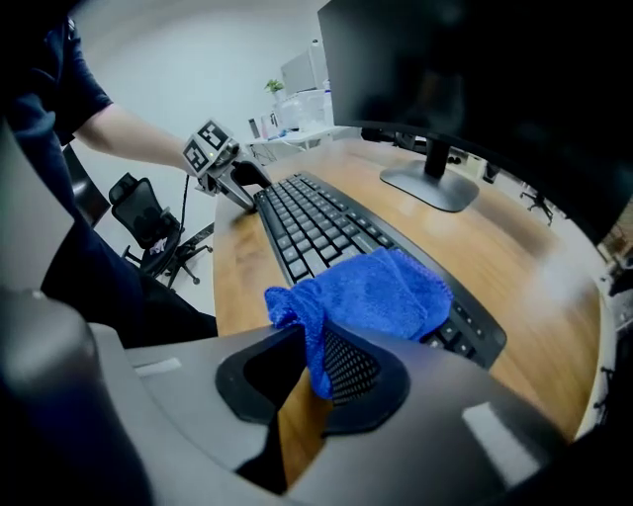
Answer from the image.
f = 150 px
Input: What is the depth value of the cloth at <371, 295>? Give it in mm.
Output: The distance from the camera to the cloth at <371, 295> is 114 millimeters.
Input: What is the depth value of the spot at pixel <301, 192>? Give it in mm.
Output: The distance from the camera to the spot at pixel <301, 192> is 269 millimeters.
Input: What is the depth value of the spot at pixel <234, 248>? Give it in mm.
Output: The distance from the camera to the spot at pixel <234, 248> is 233 millimeters.
